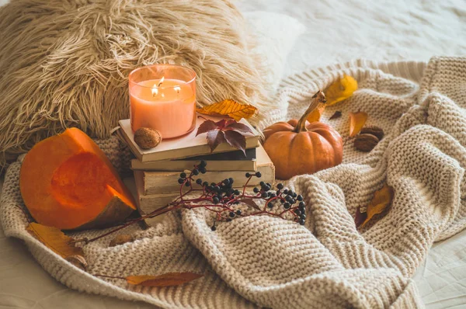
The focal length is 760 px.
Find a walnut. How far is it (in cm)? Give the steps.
Location: (147, 137)
Edges: (134, 137), (161, 139)
Apparent size = √((161 - 134)² + (139 - 137)²) = 27 px
Physical size ≈ 3.5 cm
Distance = focal length × physical size / apparent size = 760 × 3.5 / 27 = 98.5 cm
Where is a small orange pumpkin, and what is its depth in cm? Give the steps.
Location: (303, 144)
Edges: (269, 155), (339, 133)
Apparent size = √((339 - 269)² + (155 - 133)²) = 73 px
Physical size ≈ 11.1 cm
Distance = focal length × physical size / apparent size = 760 × 11.1 / 73 = 115.6 cm
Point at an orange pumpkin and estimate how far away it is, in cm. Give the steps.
Location: (72, 184)
Edges: (26, 156), (128, 215)
Apparent size = √((128 - 26)² + (215 - 156)²) = 118 px
Physical size ≈ 15.8 cm
Distance = focal length × physical size / apparent size = 760 × 15.8 / 118 = 101.8 cm
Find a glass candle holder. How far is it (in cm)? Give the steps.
Location: (163, 99)
Edges: (146, 67), (182, 134)
Apparent size = √((182 - 146)² + (134 - 67)²) = 76 px
Physical size ≈ 10.4 cm
Distance = focal length × physical size / apparent size = 760 × 10.4 / 76 = 104.0 cm
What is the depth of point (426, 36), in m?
1.573
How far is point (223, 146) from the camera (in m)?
1.039
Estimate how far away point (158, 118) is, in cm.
102.7
